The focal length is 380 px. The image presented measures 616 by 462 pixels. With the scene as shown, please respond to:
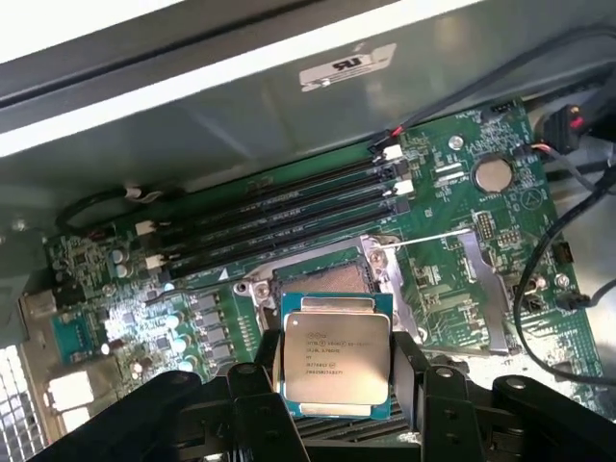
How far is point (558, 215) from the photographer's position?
0.768 ft

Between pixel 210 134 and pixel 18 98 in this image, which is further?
pixel 210 134

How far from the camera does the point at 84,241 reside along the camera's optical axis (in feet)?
0.796

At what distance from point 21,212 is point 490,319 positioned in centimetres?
21.9

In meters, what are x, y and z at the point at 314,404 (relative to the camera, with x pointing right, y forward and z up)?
(0.002, 0.137, -0.061)

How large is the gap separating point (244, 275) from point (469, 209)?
0.141 metres

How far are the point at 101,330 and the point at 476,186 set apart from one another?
24.9 centimetres

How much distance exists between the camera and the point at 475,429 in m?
0.076

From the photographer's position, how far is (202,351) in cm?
23.5

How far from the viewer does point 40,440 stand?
20.2 cm

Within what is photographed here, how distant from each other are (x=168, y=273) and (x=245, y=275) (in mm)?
45

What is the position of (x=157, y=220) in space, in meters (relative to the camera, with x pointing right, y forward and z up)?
(-0.093, 0.234, 0.009)

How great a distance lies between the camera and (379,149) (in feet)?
0.715

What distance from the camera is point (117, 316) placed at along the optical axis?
0.240 m

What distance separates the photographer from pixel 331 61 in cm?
11.2

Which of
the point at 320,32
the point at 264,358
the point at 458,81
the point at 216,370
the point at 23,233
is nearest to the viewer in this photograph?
the point at 320,32

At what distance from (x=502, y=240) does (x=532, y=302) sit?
3.9cm

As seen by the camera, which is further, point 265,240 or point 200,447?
point 265,240

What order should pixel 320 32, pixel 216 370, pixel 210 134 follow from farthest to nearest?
pixel 216 370, pixel 210 134, pixel 320 32

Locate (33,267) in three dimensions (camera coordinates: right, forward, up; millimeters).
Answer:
(-143, 196, -17)

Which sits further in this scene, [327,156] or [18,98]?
[327,156]

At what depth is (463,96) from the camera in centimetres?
18.8

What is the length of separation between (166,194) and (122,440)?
6.91 inches
